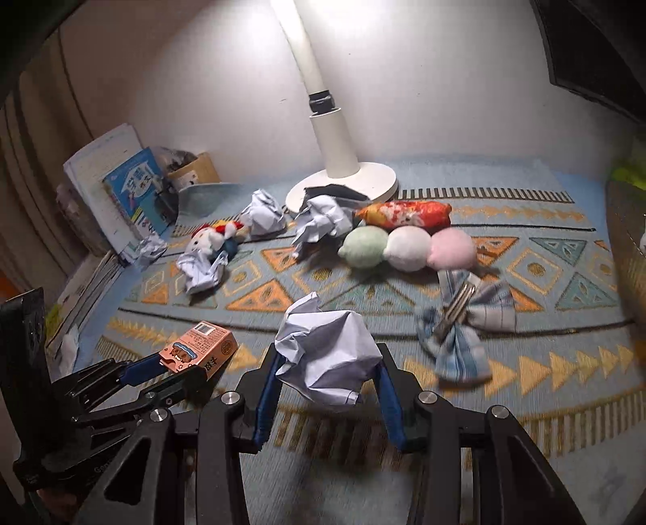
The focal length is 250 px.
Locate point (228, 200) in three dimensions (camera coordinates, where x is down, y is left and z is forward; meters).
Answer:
(-0.168, 0.189, 0.440)

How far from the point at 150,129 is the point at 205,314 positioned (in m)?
0.510

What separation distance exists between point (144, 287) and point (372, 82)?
484 millimetres

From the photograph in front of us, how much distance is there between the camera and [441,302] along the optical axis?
171 mm

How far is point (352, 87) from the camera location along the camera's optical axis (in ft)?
0.928

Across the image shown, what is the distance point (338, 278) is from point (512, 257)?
16.1 cm

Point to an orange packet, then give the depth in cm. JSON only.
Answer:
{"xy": [404, 214], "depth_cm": 19.6}

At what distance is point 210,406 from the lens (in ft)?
0.232

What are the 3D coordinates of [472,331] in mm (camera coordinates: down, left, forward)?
(28, -92, 136)

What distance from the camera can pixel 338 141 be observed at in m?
0.294

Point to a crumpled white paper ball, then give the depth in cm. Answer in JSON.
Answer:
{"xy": [323, 339], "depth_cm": 10.4}

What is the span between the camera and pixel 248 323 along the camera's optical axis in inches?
8.37

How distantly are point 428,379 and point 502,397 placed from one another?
5.1 centimetres

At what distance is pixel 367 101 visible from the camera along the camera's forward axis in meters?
0.294

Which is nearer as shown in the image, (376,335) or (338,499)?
(338,499)

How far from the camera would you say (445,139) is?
30.2 cm

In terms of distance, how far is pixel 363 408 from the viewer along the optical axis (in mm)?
136

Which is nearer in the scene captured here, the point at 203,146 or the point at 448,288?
the point at 448,288

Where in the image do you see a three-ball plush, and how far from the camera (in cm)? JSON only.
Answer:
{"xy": [408, 246], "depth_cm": 18.1}

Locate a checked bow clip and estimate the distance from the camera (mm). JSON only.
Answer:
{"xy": [464, 319], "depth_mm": 144}

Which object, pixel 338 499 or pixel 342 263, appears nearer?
pixel 338 499
